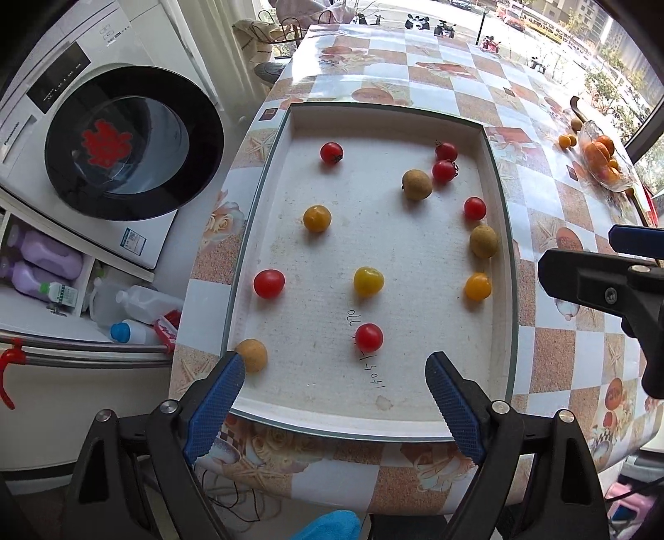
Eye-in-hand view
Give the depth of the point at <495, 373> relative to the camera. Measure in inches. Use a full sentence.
From where the picture was taken, the point at <495, 373> is about 6.6 in away.
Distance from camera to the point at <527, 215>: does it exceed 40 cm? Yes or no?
no
